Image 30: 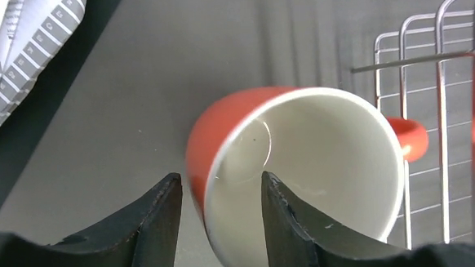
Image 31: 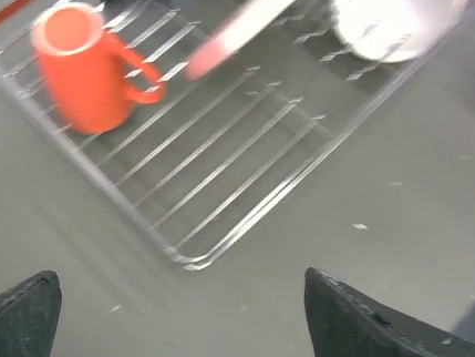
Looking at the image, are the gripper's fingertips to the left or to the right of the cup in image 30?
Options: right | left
left
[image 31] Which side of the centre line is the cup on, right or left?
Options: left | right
left
